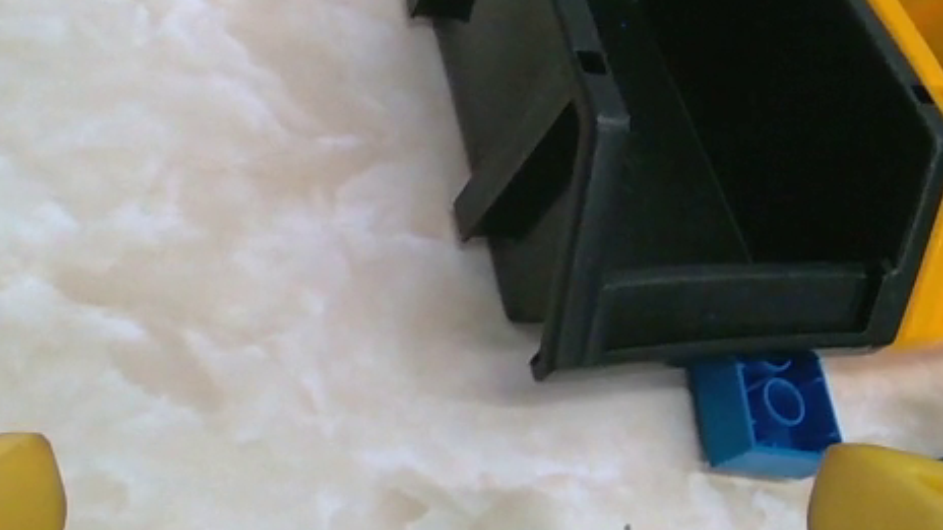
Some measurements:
Query: is the blue brick at 765,407 more than 7.6 cm across
Result: no
Query: To get the blue brick at 765,407 to the horizontal middle of the wrist-camera image, which way does it need to be moved sideways?
Result: left
